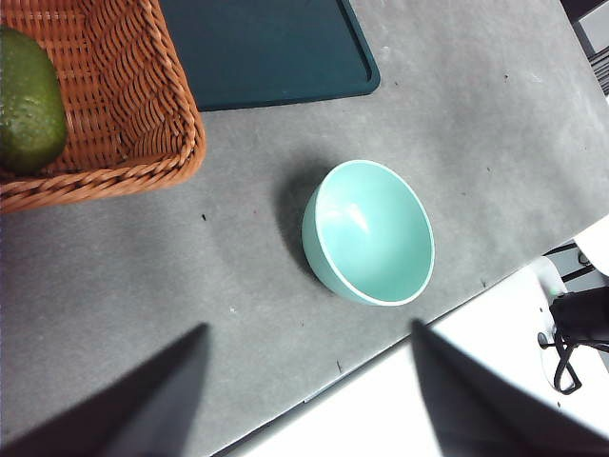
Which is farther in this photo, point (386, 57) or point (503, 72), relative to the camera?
point (503, 72)

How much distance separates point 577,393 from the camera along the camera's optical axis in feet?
1.657

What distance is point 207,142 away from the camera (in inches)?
13.53

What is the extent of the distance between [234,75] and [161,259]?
17.7 cm

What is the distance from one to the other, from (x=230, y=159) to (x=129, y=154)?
8.0 centimetres

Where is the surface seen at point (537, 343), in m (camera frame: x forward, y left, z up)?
(0.492, -0.255, -0.129)

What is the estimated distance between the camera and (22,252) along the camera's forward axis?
25.3cm

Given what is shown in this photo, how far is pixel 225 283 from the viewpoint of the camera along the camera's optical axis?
12.42 inches

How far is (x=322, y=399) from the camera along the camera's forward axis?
1.077 ft

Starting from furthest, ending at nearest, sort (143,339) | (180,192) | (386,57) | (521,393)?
(386,57) → (180,192) → (143,339) → (521,393)

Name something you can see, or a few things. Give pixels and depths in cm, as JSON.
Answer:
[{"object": "bowl", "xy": [370, 233], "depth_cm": 40.0}, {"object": "avocado", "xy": [29, 100], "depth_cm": 22.6}, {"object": "table", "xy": [191, 258], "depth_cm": 30.7}, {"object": "basket", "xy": [144, 106], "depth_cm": 28.5}, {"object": "dark tray", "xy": [267, 49], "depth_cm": 40.8}]

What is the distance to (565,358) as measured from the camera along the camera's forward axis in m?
0.493

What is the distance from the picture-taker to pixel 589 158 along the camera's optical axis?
29.02 inches

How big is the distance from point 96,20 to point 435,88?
0.392 m

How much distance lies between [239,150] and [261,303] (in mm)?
127

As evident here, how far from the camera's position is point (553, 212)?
0.610m

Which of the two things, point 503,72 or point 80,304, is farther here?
point 503,72

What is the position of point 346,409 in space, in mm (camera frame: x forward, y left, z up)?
(337, -27, -140)
